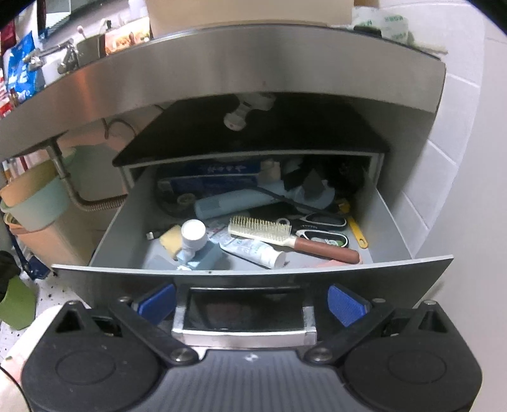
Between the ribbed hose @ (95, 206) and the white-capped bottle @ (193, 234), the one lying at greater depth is the ribbed hose.
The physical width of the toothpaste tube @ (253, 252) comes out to 32 millimetres.
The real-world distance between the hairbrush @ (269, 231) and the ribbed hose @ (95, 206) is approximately 595 millimetres.
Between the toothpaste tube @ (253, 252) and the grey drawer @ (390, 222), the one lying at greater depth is the toothpaste tube.
